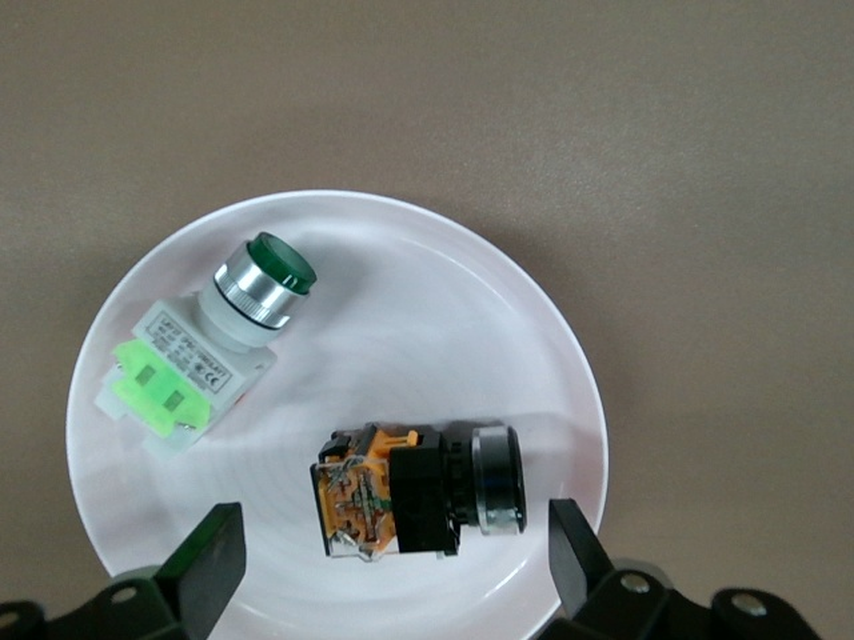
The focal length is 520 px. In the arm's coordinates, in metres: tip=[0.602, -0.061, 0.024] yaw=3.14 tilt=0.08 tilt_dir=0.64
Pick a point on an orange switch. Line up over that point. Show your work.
Orange switch: pixel (415, 488)
Where the gripper would land: (396, 509)
Gap right in the image ≈ 0.007 m
Gap up in the image ≈ 0.007 m
Image right, in the arm's axes = (cos(yaw), sin(yaw)) = (cos(3.14), sin(3.14)) = (-1.000, 0.002)
Image up, in the arm's axes = (-sin(yaw), cos(yaw)) = (-0.002, -1.000)
Move = gap right × image right + gap up × image up = 0.007 × (-1.000, 0.002) + 0.007 × (-0.002, -1.000) = (-0.007, -0.007) m
Target = tip + move = (0.602, -0.061) + (-0.007, -0.007) = (0.595, -0.068) m
Length of the move = √((-0.007)² + (-0.007)²) = 0.010 m
Lined up before moving (within 0.02 m)? 0.010 < 0.02, so yes
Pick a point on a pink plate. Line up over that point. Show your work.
Pink plate: pixel (561, 346)
Where the gripper would land: (396, 509)
Gap right in the image ≈ 0.055 m
Gap up in the image ≈ 0.049 m
Image right, in the arm's axes = (cos(yaw), sin(yaw)) = (cos(3.14), sin(3.14)) = (-1.000, 0.002)
Image up, in the arm's axes = (-sin(yaw), cos(yaw)) = (-0.002, -1.000)
Move = gap right × image right + gap up × image up = 0.055 × (-1.000, 0.002) + 0.049 × (-0.002, -1.000) = (-0.055, -0.049) m
Target = tip + move = (0.602, -0.061) + (-0.055, -0.049) = (0.547, -0.110) m
Length of the move = √((-0.055)² + (-0.049)²) = 0.074 m
Lined up before moving (within 0.02 m)? 0.074 ≥ 0.02, so no
